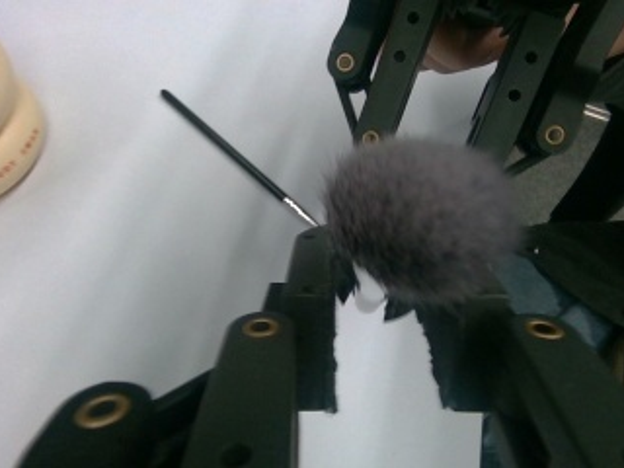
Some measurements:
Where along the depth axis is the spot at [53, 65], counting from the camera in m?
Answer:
~0.288 m
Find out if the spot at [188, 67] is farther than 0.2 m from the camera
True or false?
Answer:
True
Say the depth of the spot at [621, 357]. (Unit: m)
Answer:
~0.305 m
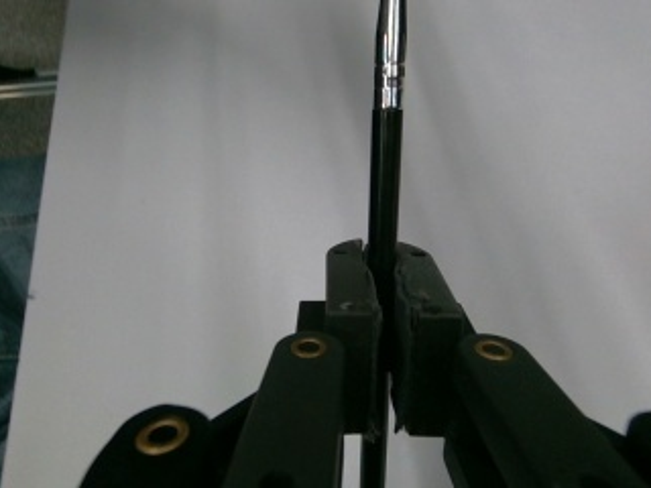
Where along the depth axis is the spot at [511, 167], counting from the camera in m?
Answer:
~0.211 m
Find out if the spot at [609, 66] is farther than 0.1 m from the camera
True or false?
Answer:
True
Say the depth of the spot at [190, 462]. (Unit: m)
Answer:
~0.052 m
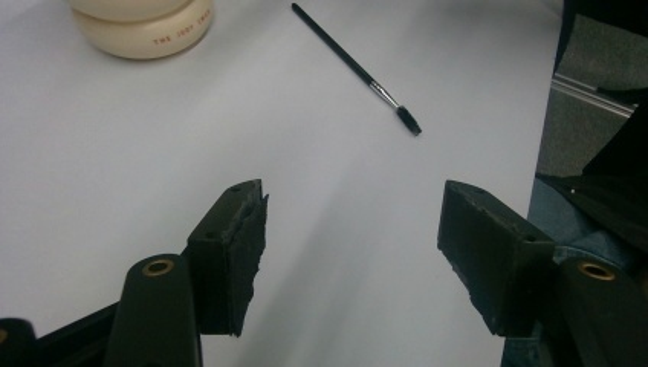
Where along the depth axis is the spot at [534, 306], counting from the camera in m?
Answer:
~0.071 m
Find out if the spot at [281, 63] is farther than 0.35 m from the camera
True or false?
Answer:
False
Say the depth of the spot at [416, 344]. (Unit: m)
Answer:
~0.181 m
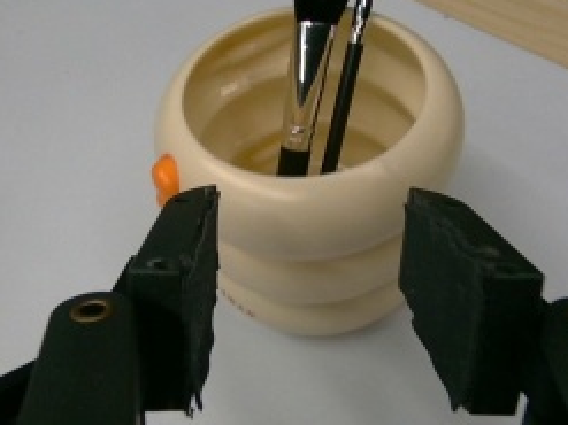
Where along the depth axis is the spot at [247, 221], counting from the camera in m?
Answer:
~0.145 m
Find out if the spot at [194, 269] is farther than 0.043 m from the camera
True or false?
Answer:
True
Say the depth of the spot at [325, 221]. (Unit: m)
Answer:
~0.143 m
